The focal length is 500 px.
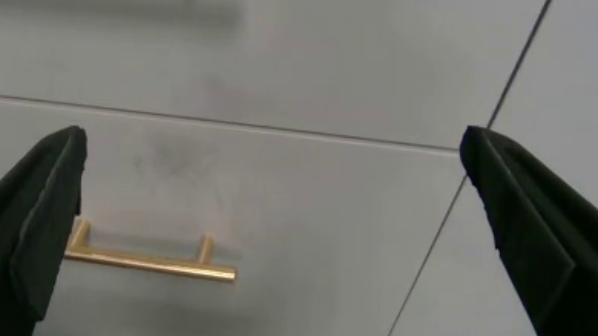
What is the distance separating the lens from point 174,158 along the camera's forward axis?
11.37 inches

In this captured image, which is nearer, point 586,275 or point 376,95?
point 586,275

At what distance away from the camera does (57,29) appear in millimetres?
225

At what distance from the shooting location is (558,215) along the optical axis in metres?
0.100

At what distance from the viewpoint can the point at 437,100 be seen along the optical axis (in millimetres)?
259

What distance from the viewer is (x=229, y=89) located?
0.828 feet

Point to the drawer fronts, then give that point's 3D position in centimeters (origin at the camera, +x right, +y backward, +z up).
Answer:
[210, 45], at (-4.2, -23.3, 5.8)

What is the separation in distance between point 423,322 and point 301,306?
105 millimetres

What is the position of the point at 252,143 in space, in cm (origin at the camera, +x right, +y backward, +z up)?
(-2.7, -27.9, 1.4)

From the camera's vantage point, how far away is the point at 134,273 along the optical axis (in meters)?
0.388

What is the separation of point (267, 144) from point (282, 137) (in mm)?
11

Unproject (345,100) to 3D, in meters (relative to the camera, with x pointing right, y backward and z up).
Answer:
(0.023, -0.258, 0.035)

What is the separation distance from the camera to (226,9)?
0.219 m

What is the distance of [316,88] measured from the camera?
0.252 meters

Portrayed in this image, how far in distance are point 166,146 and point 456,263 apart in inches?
8.63

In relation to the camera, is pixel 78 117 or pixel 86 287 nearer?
pixel 78 117

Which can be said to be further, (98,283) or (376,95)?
(98,283)
